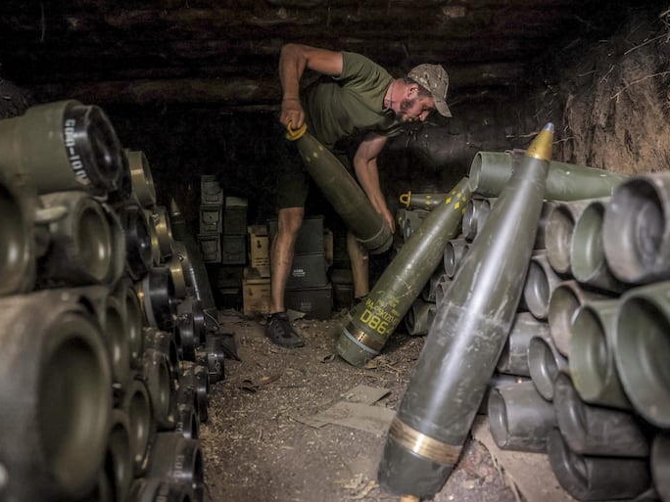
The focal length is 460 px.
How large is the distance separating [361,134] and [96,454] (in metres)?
3.32

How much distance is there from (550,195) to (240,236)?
2.90 m

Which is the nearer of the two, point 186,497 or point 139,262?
point 186,497

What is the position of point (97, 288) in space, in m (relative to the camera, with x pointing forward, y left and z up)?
(1.15, 0.60, -0.09)

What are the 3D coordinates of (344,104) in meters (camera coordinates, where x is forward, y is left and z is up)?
(3.32, -0.06, 1.05)

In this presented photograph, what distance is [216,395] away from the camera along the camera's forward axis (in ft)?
8.60

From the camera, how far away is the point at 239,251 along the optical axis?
4.33 m

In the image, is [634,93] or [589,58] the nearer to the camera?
[634,93]

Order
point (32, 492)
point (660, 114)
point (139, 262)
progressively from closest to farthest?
point (32, 492)
point (139, 262)
point (660, 114)

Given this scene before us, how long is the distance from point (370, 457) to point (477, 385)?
0.65 meters

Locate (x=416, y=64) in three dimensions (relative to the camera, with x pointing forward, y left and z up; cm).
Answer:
(408, -71, 163)

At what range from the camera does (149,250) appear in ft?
5.61

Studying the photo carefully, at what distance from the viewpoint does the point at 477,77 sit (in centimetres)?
430

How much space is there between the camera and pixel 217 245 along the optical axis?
4318mm

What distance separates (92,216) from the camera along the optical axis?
1266 mm

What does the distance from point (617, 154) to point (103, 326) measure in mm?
3025

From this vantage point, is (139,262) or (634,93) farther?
(634,93)

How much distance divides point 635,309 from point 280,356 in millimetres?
2456

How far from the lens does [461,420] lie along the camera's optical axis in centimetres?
166

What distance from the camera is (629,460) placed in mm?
1478

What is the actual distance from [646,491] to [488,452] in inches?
22.3

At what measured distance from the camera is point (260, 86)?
14.1 ft

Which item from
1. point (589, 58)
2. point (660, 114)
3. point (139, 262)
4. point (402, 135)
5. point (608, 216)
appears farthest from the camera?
point (402, 135)
